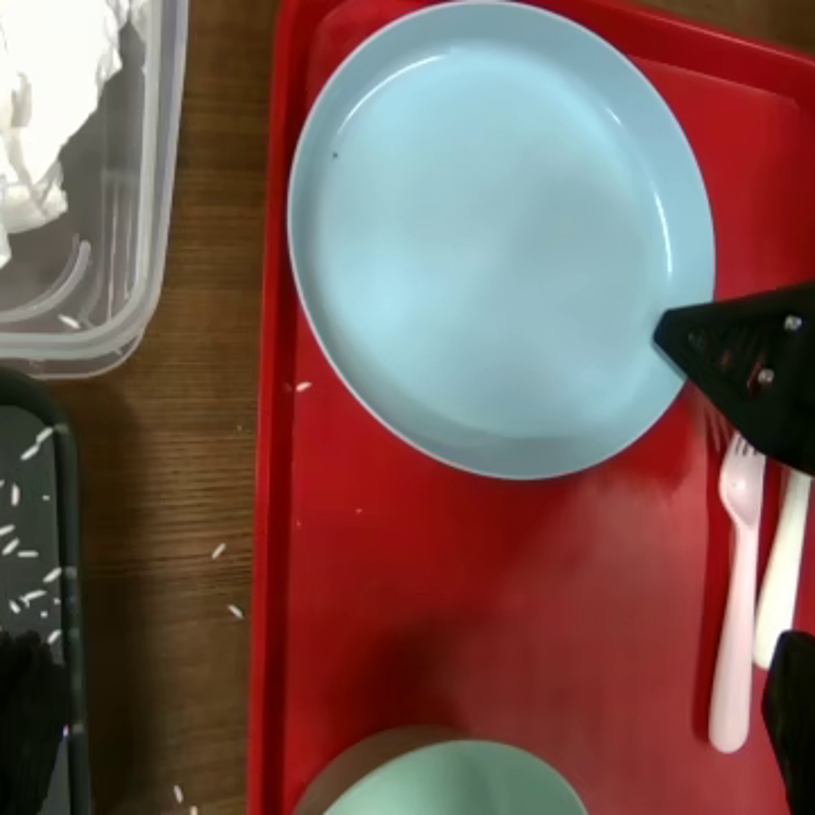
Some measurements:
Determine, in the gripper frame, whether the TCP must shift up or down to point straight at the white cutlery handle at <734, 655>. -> Move the gripper down.
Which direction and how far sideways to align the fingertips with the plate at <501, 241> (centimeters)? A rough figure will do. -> Roughly 4 centimeters to the right.
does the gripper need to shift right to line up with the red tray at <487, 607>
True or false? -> True.
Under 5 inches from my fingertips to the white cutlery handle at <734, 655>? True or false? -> False.
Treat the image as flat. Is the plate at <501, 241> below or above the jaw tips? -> In the image, the plate at <501, 241> is above the jaw tips.
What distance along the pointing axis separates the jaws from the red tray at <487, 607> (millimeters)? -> 161 millimeters from the fingertips.
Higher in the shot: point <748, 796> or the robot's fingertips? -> In the shot, the robot's fingertips appear higher than point <748, 796>.
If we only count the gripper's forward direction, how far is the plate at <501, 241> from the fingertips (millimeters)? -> 228 millimeters ahead.
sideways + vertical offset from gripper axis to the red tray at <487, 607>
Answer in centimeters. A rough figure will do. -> Move the gripper 3 centimeters to the right and 13 centimeters down.
